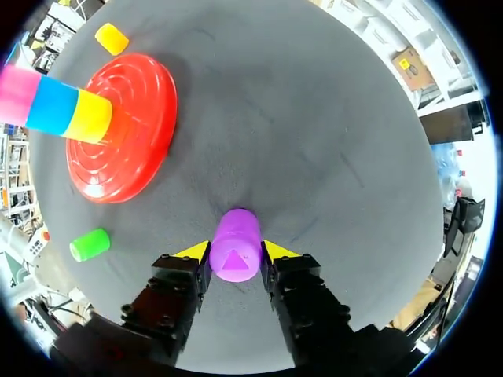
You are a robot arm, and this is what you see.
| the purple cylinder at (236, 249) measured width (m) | 0.030 |
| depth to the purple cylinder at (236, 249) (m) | 0.092 |
